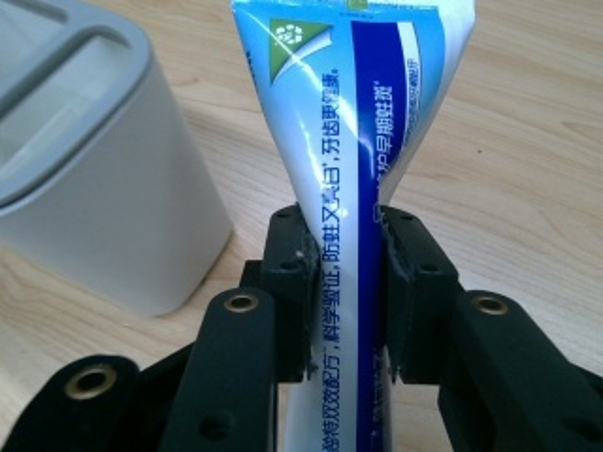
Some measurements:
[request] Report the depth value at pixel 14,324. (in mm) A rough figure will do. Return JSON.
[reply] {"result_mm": 211}
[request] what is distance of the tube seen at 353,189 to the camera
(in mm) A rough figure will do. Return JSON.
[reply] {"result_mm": 86}
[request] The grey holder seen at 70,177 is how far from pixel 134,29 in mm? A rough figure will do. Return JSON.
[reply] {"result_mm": 52}
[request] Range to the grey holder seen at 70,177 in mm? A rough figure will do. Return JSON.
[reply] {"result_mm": 109}
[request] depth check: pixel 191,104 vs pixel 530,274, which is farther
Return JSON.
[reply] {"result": "pixel 191,104"}
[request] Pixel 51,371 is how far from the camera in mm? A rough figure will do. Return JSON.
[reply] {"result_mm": 198}
